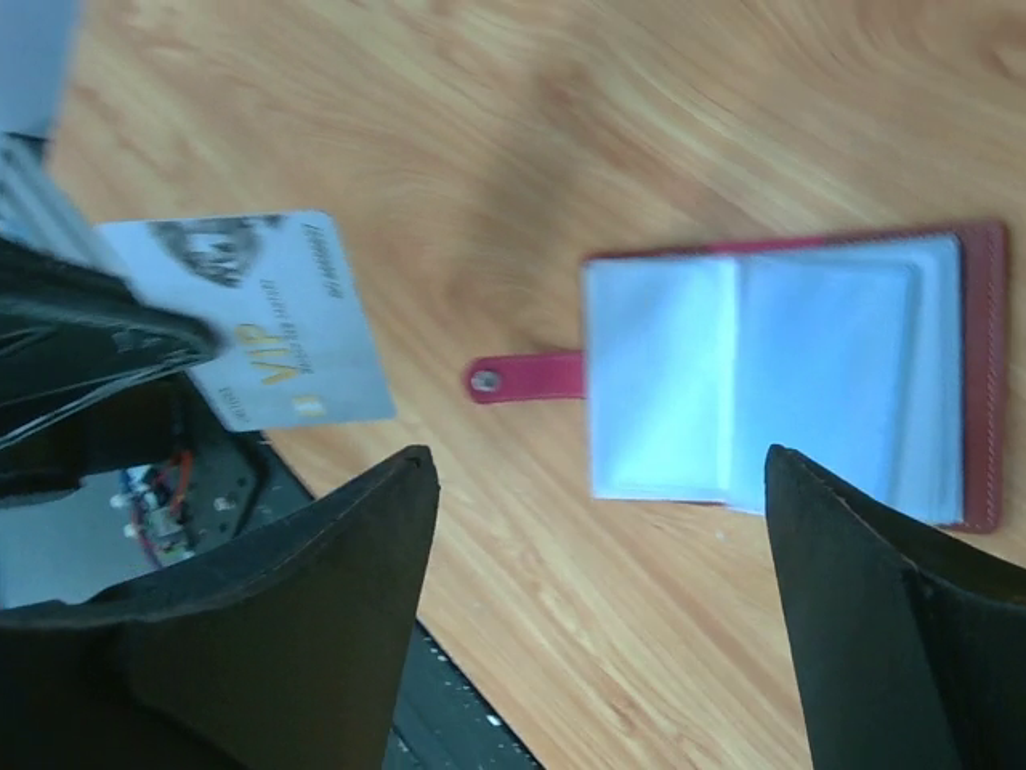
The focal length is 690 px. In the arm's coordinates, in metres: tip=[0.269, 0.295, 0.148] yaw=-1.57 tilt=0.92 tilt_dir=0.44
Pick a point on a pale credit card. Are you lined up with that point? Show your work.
Pale credit card: at (249, 271)
Spot straight below the gripper: (753, 407)
Gap right in the picture ~ -0.087 m
Gap up in the picture ~ 0.044 m
Picture right, in the arm's axes = (cos(yaw), sin(yaw)) = (cos(-1.57), sin(-1.57)) = (0.001, -1.000)
Picture up, in the arm's axes = (-sin(yaw), cos(yaw)) = (1.000, 0.001)
Move = gap right * picture right + gap up * picture up = -0.087 * (0.001, -1.000) + 0.044 * (1.000, 0.001) = (0.044, 0.087) m
Goal = tip + move = (0.269, 0.295) + (0.044, 0.087) = (0.313, 0.382) m
Length of the move = sqrt(0.044**2 + 0.087**2) = 0.097 m
Lined up (within 0.02 m)? 0.097 >= 0.02, so no
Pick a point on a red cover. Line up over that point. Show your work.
Red cover: at (533, 377)
Spot straight below the gripper: (753, 407)
Gap right in the picture ~ -0.099 m
Gap up in the picture ~ 0.008 m
Picture right, in the arm's axes = (cos(yaw), sin(yaw)) = (cos(-1.57), sin(-1.57)) = (0.001, -1.000)
Picture up, in the arm's axes = (-sin(yaw), cos(yaw)) = (1.000, 0.001)
Move = gap right * picture right + gap up * picture up = -0.099 * (0.001, -1.000) + 0.008 * (1.000, 0.001) = (0.008, 0.099) m
Goal = tip + move = (0.269, 0.295) + (0.008, 0.099) = (0.277, 0.394) m
Length of the move = sqrt(0.008**2 + 0.099**2) = 0.099 m
Lined up before the move (within 0.02 m)? 0.099 >= 0.02, so no
